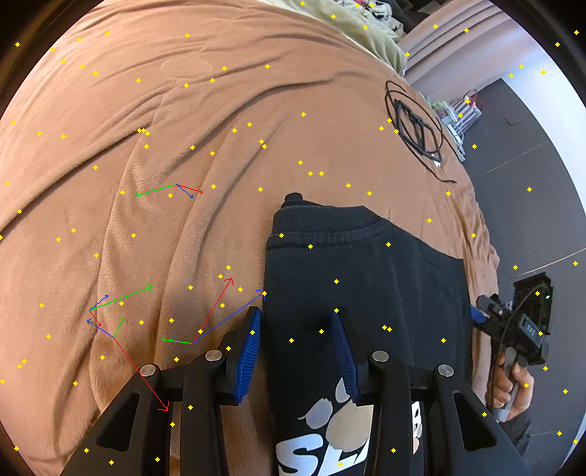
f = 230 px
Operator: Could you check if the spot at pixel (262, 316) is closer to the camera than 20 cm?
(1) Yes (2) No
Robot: 1
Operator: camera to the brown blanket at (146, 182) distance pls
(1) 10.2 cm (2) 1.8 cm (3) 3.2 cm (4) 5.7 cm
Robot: 1
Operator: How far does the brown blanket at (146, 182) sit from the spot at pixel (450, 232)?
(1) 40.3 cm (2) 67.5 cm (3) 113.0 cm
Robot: 1
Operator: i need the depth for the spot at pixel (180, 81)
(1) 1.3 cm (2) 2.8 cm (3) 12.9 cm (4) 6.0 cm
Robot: 3
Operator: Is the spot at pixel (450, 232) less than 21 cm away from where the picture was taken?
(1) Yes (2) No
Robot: 2
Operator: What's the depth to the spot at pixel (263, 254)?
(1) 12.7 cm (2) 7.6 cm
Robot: 1
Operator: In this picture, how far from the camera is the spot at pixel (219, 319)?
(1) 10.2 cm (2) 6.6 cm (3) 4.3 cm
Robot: 1
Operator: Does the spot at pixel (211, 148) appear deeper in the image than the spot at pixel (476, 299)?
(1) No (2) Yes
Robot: 1
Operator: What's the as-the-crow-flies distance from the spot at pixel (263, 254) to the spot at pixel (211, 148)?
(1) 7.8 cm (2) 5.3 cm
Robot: 1
